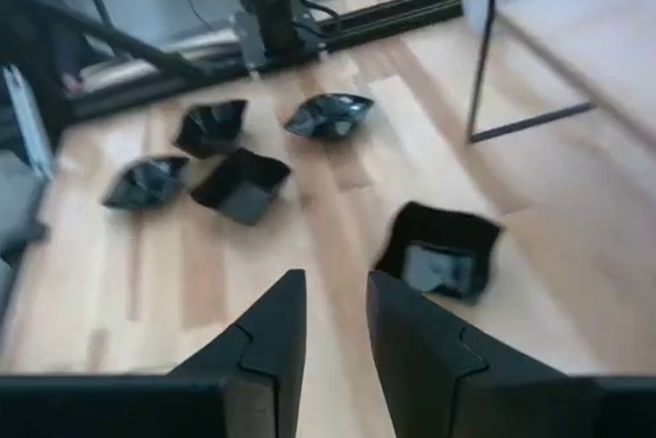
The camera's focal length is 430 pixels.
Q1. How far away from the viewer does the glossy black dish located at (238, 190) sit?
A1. about 47.4 centimetres

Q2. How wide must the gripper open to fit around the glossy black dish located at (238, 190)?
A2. about 7.2 centimetres

